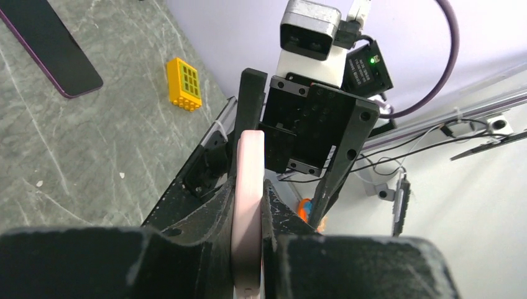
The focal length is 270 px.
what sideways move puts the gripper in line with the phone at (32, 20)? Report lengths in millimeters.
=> Left: 304 millimeters.
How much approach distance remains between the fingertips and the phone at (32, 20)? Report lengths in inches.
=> About 10.8 inches.
